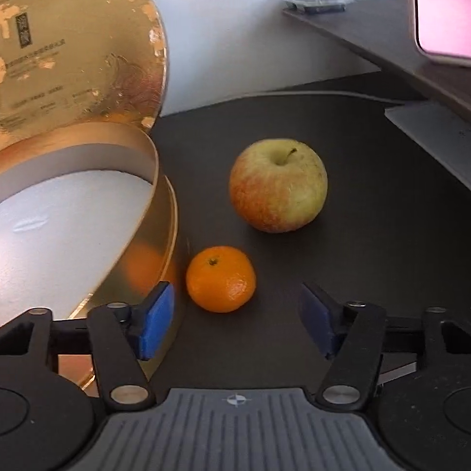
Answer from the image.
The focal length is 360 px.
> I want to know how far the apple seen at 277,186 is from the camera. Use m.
Approximately 0.255m.
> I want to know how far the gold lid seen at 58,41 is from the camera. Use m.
Approximately 0.384m.
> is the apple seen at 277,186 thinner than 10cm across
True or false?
True.
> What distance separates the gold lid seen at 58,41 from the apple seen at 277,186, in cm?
Approximately 34.2cm.
